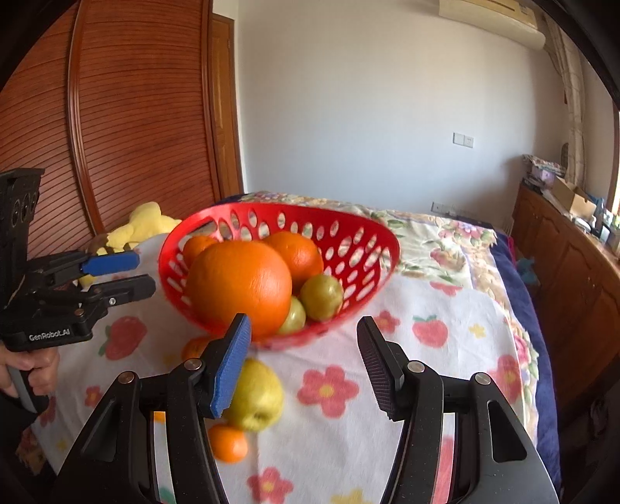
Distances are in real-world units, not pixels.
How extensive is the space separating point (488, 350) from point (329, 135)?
6.307 ft

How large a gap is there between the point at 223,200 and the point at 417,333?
4.050 feet

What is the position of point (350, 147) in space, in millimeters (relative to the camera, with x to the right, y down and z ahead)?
(381, -887, 1766)

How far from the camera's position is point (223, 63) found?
1.485 meters

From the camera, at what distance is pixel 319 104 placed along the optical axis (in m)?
1.656

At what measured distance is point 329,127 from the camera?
1738 mm

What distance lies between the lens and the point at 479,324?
0.790 ft

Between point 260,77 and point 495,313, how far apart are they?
7.502ft

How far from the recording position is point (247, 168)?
88.20 inches

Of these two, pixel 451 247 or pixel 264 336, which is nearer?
pixel 264 336

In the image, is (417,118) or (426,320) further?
(417,118)

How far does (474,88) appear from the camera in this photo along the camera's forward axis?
1.085 metres

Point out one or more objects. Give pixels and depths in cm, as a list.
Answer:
- flowered cloth [468,354]: 20.8 cm

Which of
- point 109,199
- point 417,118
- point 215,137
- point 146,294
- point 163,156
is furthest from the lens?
point 417,118

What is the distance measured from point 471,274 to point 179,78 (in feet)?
4.860

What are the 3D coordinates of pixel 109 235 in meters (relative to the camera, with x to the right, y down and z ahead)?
(-0.552, -0.060, 0.508)

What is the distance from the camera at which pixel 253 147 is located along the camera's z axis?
208.9cm

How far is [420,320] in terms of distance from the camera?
0.855 ft
